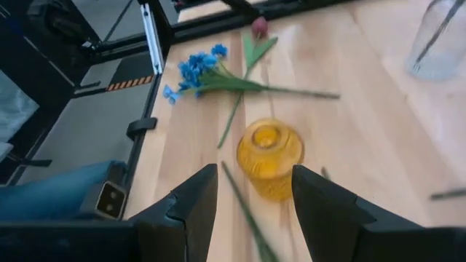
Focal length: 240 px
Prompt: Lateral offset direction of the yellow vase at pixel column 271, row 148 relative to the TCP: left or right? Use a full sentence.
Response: To line up with the yellow vase at pixel column 271, row 148, the gripper must shift right.

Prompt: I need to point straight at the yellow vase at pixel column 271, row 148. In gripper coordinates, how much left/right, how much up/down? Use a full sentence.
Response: To center the yellow vase at pixel column 271, row 148 on the tool axis, the gripper moves 1.0 inches to the right and 1.5 inches down.

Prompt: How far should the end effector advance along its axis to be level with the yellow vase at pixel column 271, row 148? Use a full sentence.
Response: The yellow vase at pixel column 271, row 148 lies ahead of the gripper tips, along the gripper axis, by 4.4 inches.

